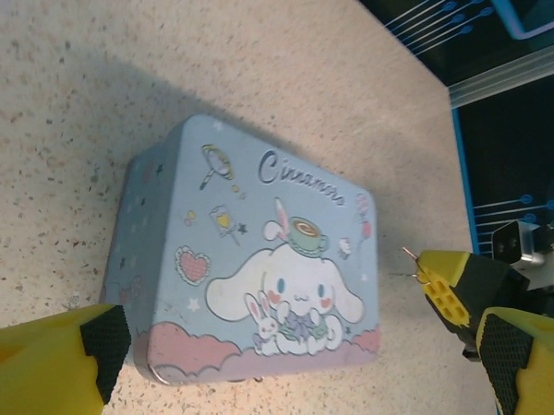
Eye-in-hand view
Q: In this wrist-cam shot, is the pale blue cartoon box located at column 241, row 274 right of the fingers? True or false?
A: false
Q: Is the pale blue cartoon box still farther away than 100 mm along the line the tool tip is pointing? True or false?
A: false
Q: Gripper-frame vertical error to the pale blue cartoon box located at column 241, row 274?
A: down: 48 mm
